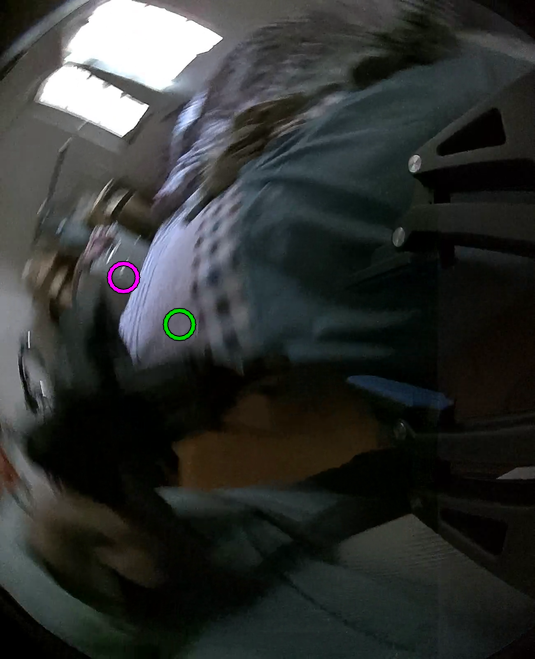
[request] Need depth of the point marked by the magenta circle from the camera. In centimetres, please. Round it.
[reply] Around 115 centimeters.
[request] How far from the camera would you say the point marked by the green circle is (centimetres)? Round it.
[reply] Around 38 centimeters.
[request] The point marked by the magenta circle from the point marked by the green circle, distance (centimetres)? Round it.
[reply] Around 109 centimeters.
